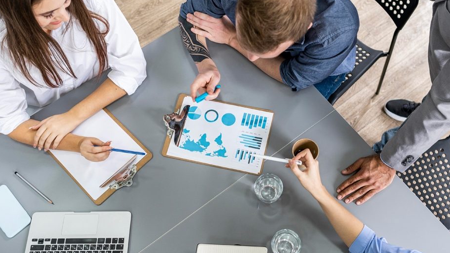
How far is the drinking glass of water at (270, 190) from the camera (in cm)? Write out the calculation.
Edge pixels: (268, 173), (268, 203)
True size across the line of sight ≈ 10.7 cm
Apparent size = 203 − 173 = 30 px
Focal length ≈ 390 px
Distance = focal length × true size ÷ apparent size = 390 × 10.7 ÷ 30 = 139.1 cm
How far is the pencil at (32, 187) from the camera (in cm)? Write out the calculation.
Edge pixels: (14, 171), (53, 204)
True size across the line of sight ≈ 17.9 cm
Apparent size = √((53 − 14)² + (204 − 171)²) = 51 px
Distance = focal length × true size ÷ apparent size = 390 × 17.9 ÷ 51 = 136.9 cm
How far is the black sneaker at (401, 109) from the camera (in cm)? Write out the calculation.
Edge pixels: (382, 109), (420, 103)
True size across the line of sight ≈ 22.8 cm
Apparent size = √((420 − 382)² + (109 − 103)²) = 38 px
Distance = focal length × true size ÷ apparent size = 390 × 22.8 ÷ 38 = 234.0 cm
